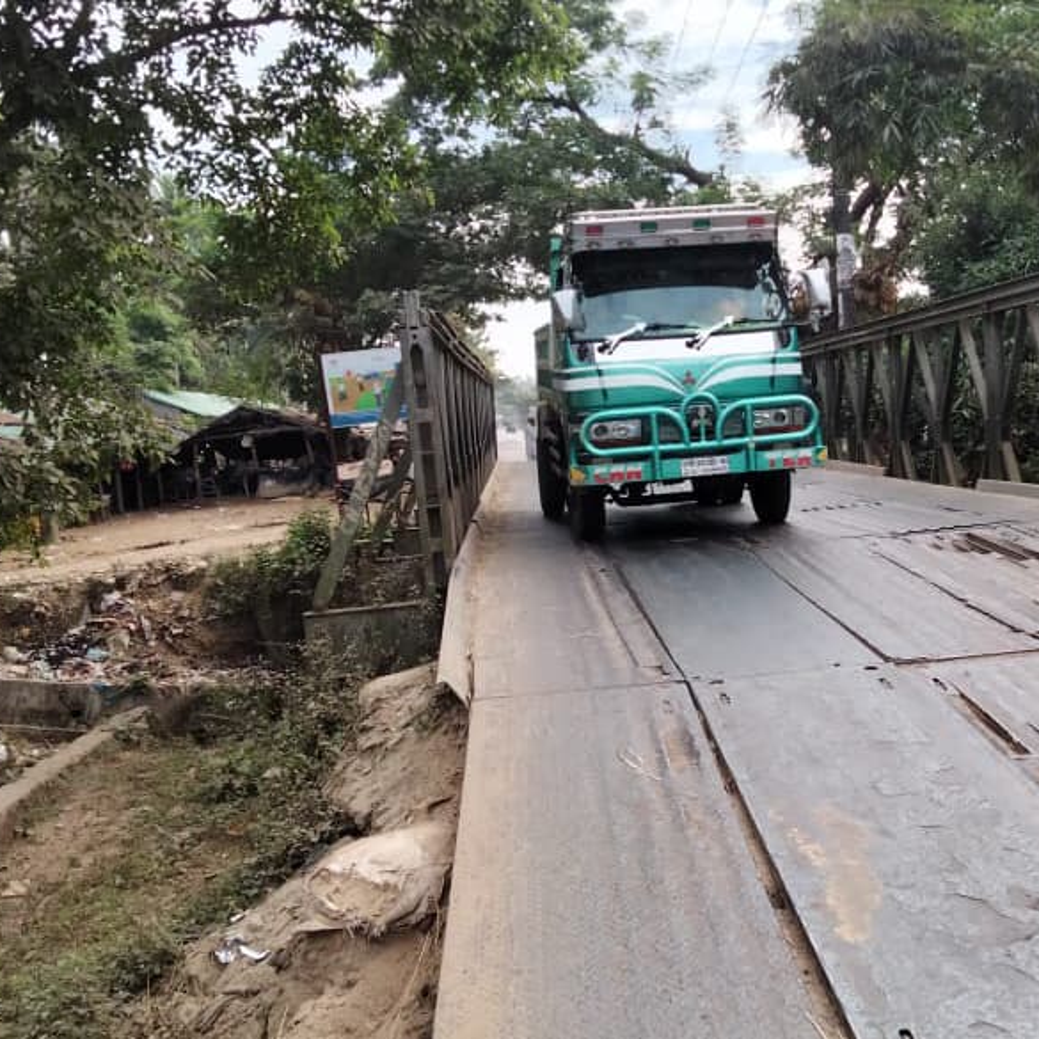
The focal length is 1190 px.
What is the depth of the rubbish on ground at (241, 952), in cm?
406.2
